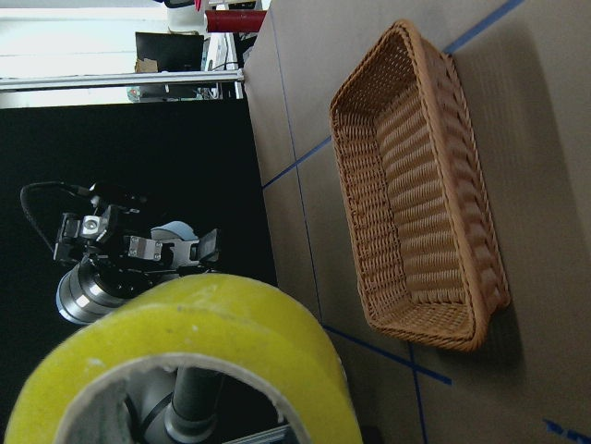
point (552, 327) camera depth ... 39.4 cm
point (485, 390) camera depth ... 49.8 cm
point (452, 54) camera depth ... 46.7 cm
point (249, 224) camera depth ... 140.3 cm
